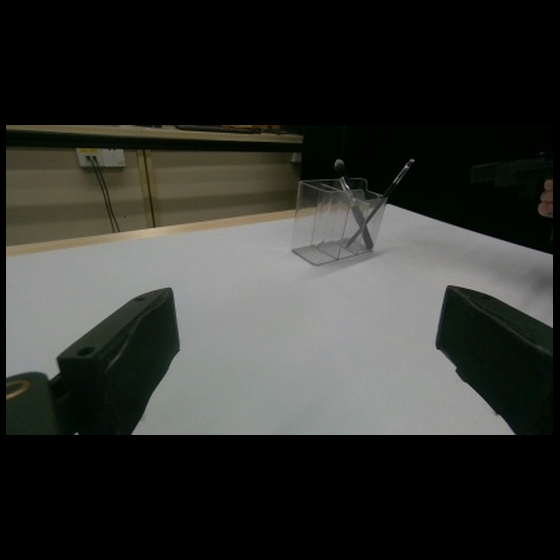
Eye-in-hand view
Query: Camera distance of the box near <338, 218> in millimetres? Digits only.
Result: 362
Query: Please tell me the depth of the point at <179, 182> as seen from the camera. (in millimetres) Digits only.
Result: 1444
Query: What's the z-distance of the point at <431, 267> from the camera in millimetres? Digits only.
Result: 410
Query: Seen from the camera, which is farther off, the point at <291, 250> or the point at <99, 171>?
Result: point at <99, 171>
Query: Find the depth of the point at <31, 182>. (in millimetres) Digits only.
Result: 1085
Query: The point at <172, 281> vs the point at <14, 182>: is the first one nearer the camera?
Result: Yes.
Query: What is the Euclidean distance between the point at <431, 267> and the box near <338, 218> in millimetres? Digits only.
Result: 166
